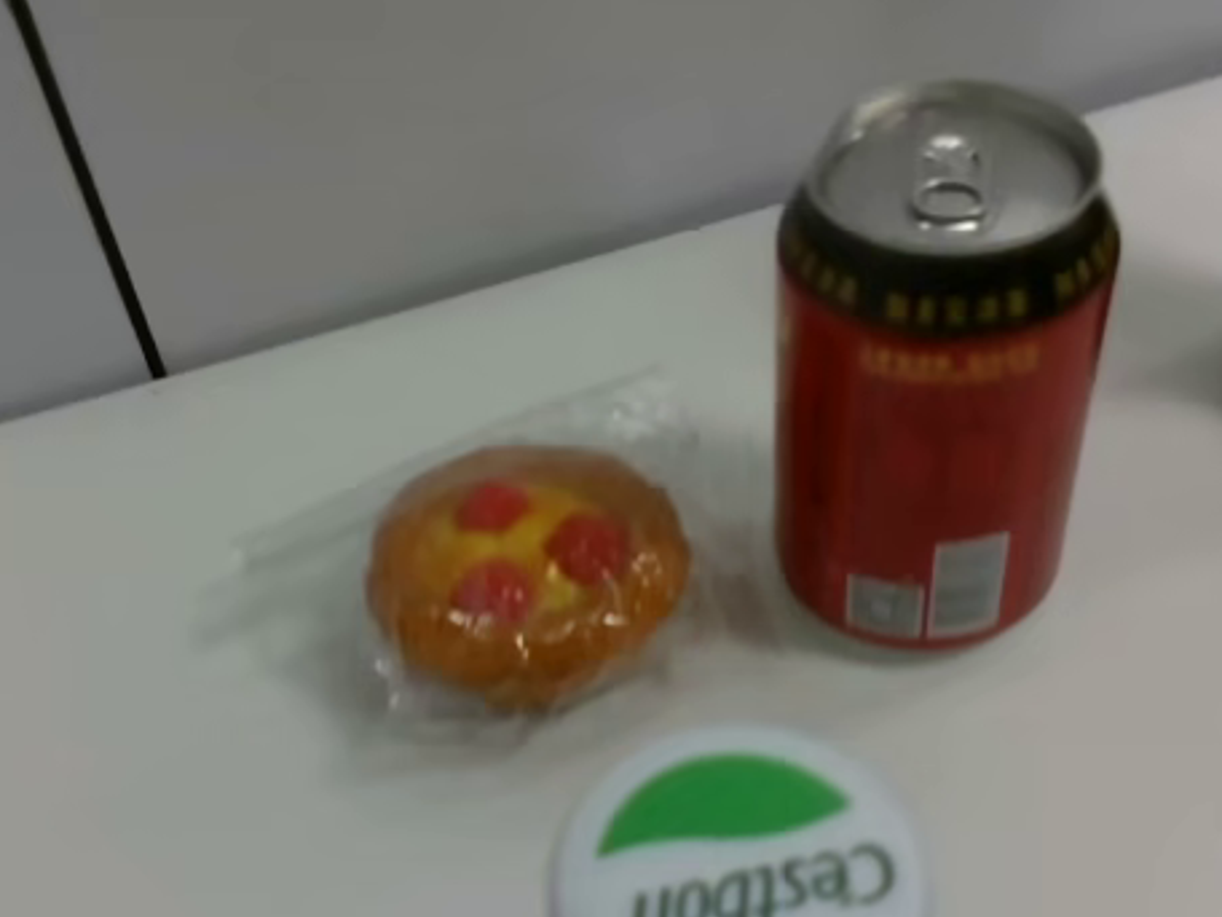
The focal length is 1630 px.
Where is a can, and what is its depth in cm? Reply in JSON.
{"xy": [947, 229], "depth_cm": 28.6}
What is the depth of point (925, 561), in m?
0.33
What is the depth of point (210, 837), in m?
0.35
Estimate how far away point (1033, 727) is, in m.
0.34
